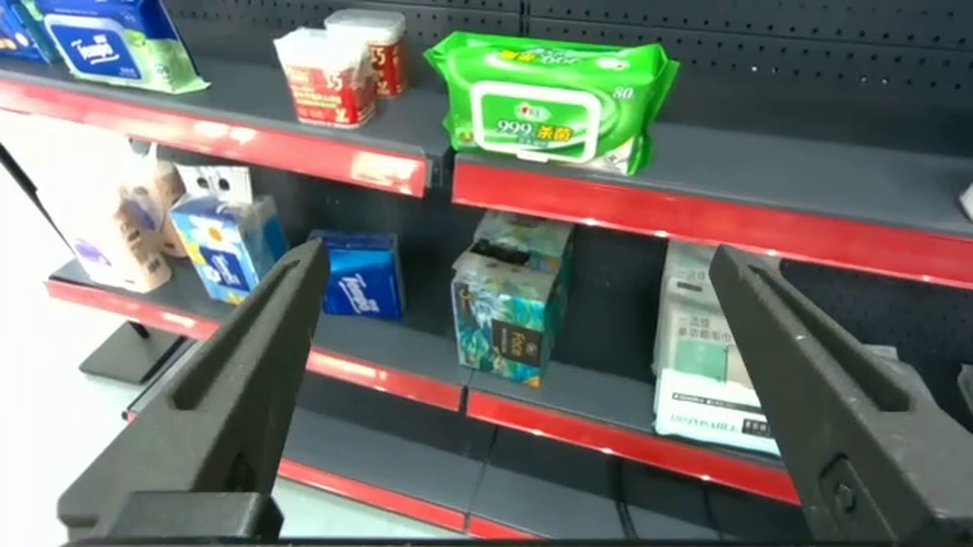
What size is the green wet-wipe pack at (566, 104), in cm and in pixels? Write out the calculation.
Physical span ≈ 18.1 cm
Edge pixels: (451, 97), (658, 110)
Apparent span = √((658 - 451)² + (110 - 97)²) = 207 px
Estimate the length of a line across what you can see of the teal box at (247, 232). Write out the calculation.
Physical span ≈ 14.6 cm
Edge pixels: (191, 258), (278, 219)
Apparent span = √((278 - 191)² + (258 - 219)²) = 95 px
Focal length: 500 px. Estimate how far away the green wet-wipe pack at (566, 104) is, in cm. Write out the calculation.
Distance = focal length · physical span / apparent span = 500 · 18.1 / 207 = 43.7 cm
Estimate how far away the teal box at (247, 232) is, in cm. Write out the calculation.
Distance = focal length · physical span / apparent span = 500 · 14.6 / 95 = 76.8 cm
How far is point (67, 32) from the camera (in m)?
0.551
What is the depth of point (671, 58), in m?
0.634
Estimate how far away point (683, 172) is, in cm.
46.7
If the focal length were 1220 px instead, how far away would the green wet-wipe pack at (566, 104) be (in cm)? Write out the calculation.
Distance = focal length · physical span / apparent span = 1220 · 18.1 / 207 = 106.7 cm
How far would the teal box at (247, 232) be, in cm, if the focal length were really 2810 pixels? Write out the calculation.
Distance = focal length · physical span / apparent span = 2810 · 14.6 / 95 = 431.9 cm
